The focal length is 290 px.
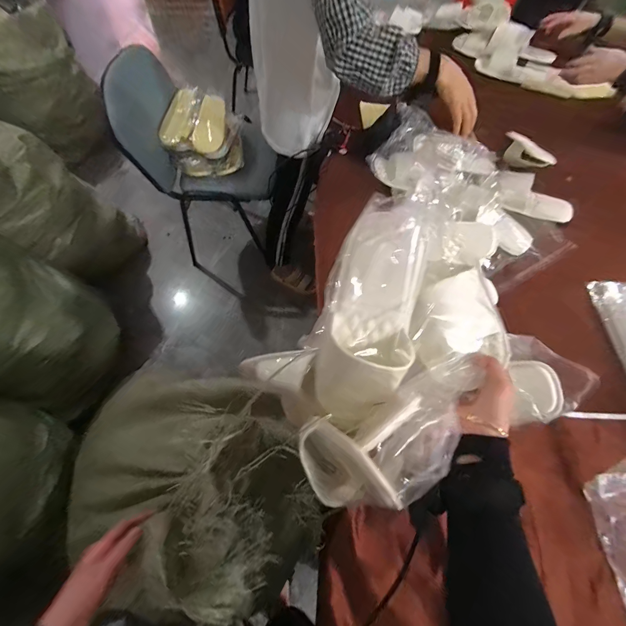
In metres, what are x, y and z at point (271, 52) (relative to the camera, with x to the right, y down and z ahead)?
(-0.102, -0.637, 0.713)

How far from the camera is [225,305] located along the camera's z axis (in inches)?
57.64

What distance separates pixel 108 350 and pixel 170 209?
877mm

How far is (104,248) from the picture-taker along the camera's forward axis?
1360 mm

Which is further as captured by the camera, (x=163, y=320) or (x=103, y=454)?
(x=163, y=320)

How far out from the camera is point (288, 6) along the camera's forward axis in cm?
63.0

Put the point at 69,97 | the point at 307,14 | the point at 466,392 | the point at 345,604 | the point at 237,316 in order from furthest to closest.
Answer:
the point at 69,97
the point at 237,316
the point at 307,14
the point at 345,604
the point at 466,392

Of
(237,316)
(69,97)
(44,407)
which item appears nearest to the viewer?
(44,407)

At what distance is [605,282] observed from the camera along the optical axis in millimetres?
643

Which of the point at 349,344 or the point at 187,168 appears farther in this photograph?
the point at 187,168

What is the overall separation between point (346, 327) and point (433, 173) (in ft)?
1.890

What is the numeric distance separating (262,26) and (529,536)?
3.751 ft

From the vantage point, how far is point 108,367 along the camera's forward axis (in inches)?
46.72

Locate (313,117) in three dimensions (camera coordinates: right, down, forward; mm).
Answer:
(1, -547, 817)

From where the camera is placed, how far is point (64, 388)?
1.078 meters

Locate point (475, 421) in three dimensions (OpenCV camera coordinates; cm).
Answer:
(18.1, 12.1, 32.4)

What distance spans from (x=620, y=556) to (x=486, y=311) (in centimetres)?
41.8

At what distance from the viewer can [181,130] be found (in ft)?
3.635

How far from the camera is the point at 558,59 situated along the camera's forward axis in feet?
3.621

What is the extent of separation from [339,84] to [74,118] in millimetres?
1860

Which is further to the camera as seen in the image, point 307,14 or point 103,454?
point 103,454

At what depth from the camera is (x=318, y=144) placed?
0.902 meters

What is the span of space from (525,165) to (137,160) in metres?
1.207
